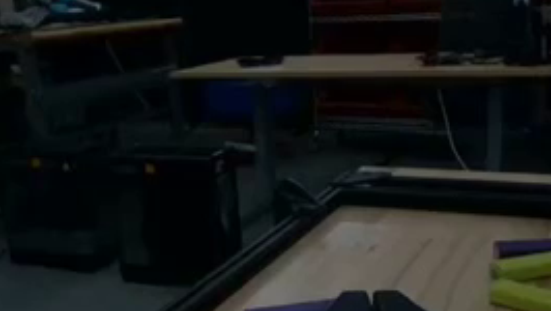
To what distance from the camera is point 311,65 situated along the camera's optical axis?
11.015 ft

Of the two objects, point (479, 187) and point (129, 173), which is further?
point (129, 173)

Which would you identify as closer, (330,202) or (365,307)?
(365,307)

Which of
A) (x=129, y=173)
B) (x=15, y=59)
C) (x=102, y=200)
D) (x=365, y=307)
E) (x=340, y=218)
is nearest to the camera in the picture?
(x=365, y=307)

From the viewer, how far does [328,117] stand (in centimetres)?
408.7

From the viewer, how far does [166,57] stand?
4430 millimetres

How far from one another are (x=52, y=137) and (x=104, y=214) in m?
0.622

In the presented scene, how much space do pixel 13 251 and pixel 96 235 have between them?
0.431 metres

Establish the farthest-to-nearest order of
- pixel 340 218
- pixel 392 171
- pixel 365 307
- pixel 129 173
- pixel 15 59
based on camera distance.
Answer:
pixel 15 59
pixel 129 173
pixel 392 171
pixel 340 218
pixel 365 307

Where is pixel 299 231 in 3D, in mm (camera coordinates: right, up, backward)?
(27, -82, -723)

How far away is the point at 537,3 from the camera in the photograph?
277.1 cm

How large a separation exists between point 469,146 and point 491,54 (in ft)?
2.154

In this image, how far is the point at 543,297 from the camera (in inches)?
19.77

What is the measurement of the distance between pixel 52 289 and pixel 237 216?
2.682 ft

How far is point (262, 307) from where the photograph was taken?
0.526 metres

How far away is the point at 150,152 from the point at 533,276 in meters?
2.328

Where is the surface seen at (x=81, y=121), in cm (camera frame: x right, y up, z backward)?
(-104.3, 17.9, -372.2)

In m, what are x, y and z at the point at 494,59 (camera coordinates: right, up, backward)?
(0.943, 0.413, -2.873)

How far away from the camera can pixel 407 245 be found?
67.4 cm

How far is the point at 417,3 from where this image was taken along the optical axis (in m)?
3.826

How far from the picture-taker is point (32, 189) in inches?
120.77

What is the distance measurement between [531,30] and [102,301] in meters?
2.045

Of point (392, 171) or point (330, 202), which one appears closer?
point (330, 202)
